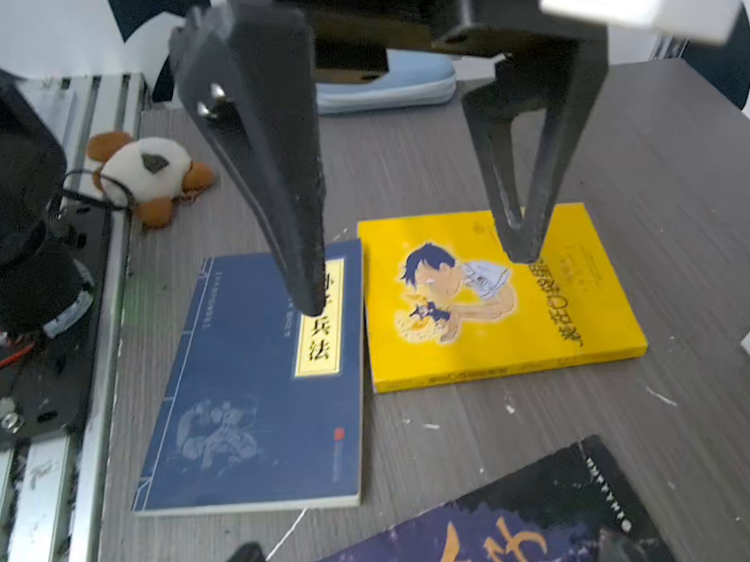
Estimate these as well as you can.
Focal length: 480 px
Q: With the navy book at pixel [262, 407] as the goal, is the required motion of the yellow book at pixel [471, 315] to the left or to the right in the image?
A: left
Q: Would the gripper's fingertips be short of the yellow book at pixel [471, 315] after a 60 centimetres push forward?
A: no
Q: in the photo, does the navy book at pixel [262, 407] have to go down or up to get to the yellow book at pixel [471, 315]?
A: up
Q: Would the gripper's fingertips be past the navy book at pixel [262, 407] after a 8 centimetres push forward?
A: no
